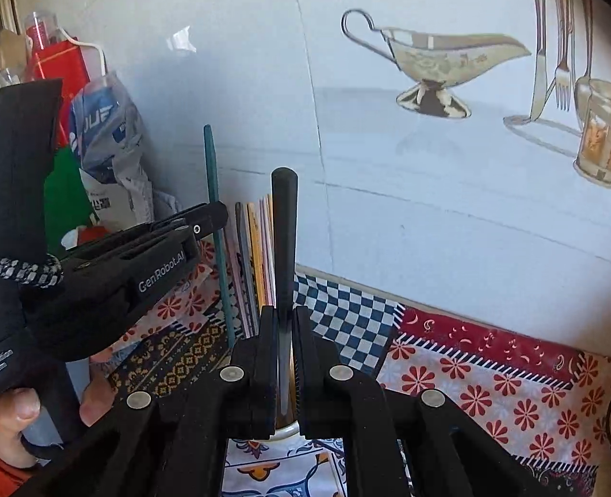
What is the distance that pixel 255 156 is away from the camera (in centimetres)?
30.4

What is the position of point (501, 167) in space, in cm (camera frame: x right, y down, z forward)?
(15.0, -5.9, 18.1)

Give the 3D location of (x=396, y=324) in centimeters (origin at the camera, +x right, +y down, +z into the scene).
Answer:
(10.9, 9.0, 33.2)

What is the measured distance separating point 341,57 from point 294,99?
0.061 metres

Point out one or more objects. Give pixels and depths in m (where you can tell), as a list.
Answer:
- patterned cloth (479, 386): 0.267 m
- black chopstick (283, 232)

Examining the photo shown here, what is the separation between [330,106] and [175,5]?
0.202 m

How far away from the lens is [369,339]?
1.103ft

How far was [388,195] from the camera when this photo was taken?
10.04 inches

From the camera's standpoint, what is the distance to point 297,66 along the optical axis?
0.694 feet

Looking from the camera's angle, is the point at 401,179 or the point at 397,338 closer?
the point at 401,179

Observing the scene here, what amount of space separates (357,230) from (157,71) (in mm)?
304

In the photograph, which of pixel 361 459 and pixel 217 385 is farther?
pixel 217 385

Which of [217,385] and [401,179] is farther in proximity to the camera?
[401,179]

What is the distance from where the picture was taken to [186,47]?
241mm

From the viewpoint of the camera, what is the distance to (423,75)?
0.558ft

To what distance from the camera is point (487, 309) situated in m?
0.269

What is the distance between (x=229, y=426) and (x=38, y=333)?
68mm

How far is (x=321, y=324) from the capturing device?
1.197 ft
